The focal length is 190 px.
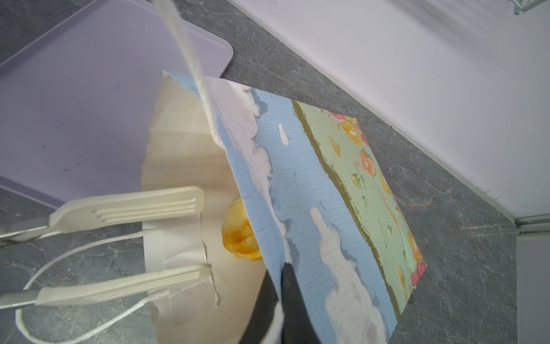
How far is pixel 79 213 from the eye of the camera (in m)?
0.118

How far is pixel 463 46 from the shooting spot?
336 millimetres

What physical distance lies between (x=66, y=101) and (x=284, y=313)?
423 mm

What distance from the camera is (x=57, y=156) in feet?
0.871

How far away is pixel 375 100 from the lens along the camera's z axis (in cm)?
47.0

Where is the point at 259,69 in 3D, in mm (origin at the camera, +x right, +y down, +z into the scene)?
(-40, -197, 424)

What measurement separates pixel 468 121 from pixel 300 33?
1.359 ft

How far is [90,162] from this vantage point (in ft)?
0.894

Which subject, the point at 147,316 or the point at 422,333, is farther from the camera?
the point at 422,333

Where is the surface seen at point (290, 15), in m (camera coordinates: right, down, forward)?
(0.030, -0.333, 0.456)

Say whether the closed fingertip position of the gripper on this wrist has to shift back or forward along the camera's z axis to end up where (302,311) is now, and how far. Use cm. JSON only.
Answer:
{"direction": "back", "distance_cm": 2.8}

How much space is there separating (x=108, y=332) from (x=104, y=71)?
36.1cm

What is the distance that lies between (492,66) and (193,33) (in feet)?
1.855

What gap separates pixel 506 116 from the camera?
1.201ft

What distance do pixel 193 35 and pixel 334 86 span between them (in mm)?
329

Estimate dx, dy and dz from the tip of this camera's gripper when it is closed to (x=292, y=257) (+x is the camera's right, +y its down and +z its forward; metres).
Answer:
(0.013, 0.018, 0.058)

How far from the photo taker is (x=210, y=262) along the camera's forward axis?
0.226m

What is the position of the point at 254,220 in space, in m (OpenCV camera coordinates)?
(-0.010, 0.021, 0.080)

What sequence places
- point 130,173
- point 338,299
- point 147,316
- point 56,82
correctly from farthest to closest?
point 56,82 → point 130,173 → point 147,316 → point 338,299

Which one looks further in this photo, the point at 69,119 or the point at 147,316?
the point at 69,119

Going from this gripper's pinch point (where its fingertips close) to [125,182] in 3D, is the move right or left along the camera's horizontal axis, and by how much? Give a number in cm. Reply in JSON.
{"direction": "left", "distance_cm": 21.6}

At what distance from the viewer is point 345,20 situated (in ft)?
1.324

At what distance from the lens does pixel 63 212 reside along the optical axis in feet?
0.371

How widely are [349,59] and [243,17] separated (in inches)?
10.90

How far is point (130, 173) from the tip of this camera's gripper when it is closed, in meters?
0.286

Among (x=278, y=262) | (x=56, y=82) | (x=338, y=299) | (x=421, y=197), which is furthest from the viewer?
(x=421, y=197)

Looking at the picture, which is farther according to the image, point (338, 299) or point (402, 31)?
point (402, 31)
